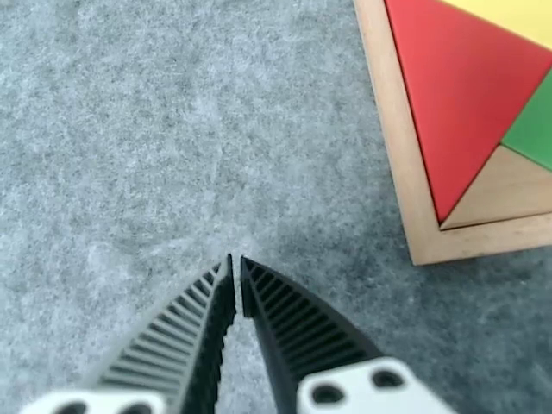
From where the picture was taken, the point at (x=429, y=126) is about 0.13 m away.
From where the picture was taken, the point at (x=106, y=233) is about 0.16 m away.
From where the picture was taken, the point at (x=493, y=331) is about 0.12 m away.
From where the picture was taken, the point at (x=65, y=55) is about 0.19 m away.
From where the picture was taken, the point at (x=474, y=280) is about 0.13 m away.
